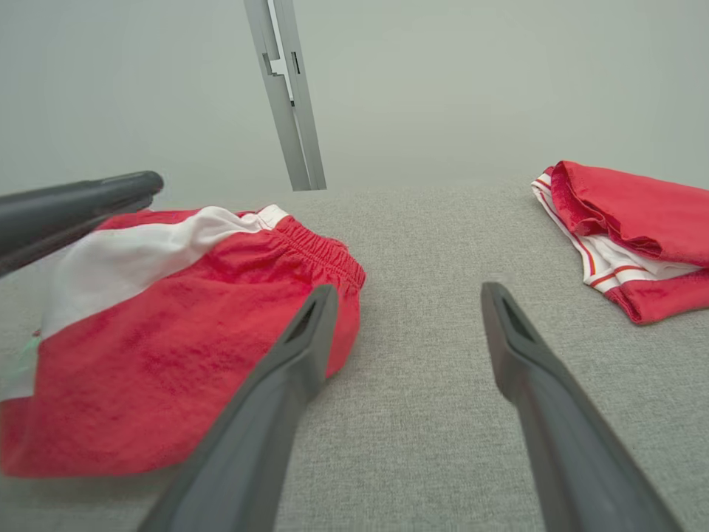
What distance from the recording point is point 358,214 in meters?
0.390

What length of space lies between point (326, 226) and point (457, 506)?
0.265 metres

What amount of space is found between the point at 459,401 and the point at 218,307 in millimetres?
138

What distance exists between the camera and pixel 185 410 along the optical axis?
17.6 centimetres

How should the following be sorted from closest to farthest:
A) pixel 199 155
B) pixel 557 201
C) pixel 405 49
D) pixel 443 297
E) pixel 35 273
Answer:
1. pixel 443 297
2. pixel 557 201
3. pixel 35 273
4. pixel 405 49
5. pixel 199 155

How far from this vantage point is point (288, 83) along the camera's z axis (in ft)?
2.258

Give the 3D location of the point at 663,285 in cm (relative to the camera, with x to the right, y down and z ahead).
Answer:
(21.2, 1.4, 22.6)

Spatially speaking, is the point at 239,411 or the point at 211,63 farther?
the point at 211,63

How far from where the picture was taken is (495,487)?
165 mm

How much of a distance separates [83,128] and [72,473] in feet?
2.727

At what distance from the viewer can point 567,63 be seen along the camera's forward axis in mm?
608

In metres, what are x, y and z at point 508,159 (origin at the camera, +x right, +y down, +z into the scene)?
(0.318, -0.219, 0.720)

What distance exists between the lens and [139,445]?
168 millimetres

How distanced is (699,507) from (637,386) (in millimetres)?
62

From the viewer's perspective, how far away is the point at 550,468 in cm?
5.9

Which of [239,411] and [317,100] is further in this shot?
[317,100]

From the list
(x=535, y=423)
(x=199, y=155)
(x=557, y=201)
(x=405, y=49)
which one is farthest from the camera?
(x=199, y=155)

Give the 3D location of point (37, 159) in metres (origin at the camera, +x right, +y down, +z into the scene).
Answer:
(-0.670, -0.227, 0.831)

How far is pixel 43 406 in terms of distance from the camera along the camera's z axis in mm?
162

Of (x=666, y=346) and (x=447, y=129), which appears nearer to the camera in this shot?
(x=666, y=346)

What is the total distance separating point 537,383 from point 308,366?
0.164ft

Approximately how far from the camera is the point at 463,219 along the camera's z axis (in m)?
0.354

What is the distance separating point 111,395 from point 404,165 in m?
0.671
